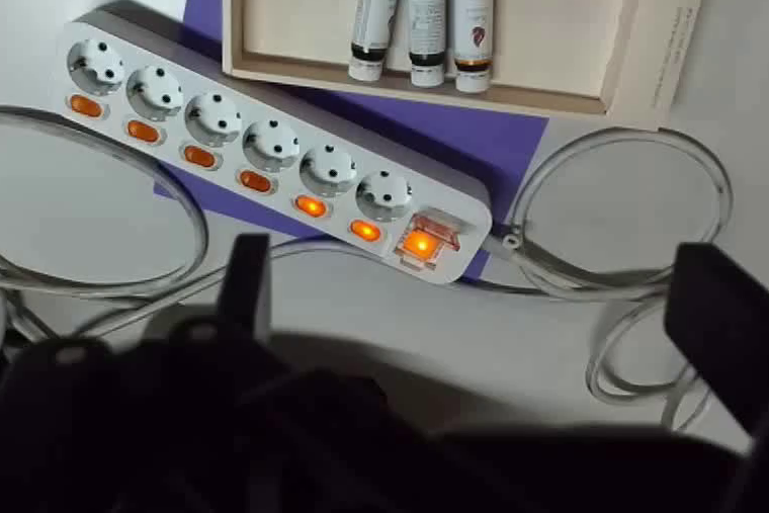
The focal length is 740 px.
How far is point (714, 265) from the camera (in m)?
0.144
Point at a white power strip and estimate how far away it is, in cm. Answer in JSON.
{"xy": [225, 127], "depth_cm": 50.8}
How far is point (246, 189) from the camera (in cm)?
51.5
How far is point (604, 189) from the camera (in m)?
0.523
